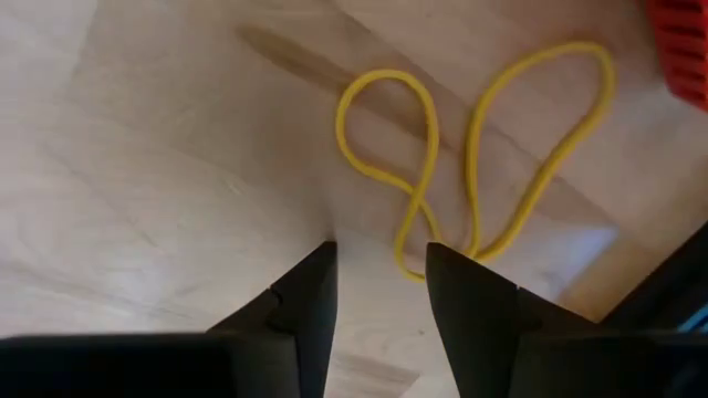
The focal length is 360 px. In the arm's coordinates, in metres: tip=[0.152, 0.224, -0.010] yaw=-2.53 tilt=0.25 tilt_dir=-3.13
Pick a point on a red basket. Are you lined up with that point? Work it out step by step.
Red basket: pixel (677, 53)
Going straight down, the gripper lands at: (383, 251)
Offset right in the image ≈ 0.075 m
Offset up in the image ≈ 0.057 m
Image right, in the arm's axes = (cos(yaw), sin(yaw)) = (cos(-2.53), sin(-2.53)) = (-0.819, -0.574)
Image up, in the arm's axes = (-sin(yaw), cos(yaw)) = (0.574, -0.819)
Move = offset right * image right + offset up * image up = 0.075 * (-0.819, -0.574) + 0.057 * (0.574, -0.819) = (-0.029, -0.090) m
Goal = tip + move = (0.152, 0.224) + (-0.029, -0.090) = (0.123, 0.134) m
Distance to move = sqrt((-0.029)^2 + (-0.090)^2) = 0.095 m
Lined up (within 0.02 m)? 0.095 >= 0.02, so no
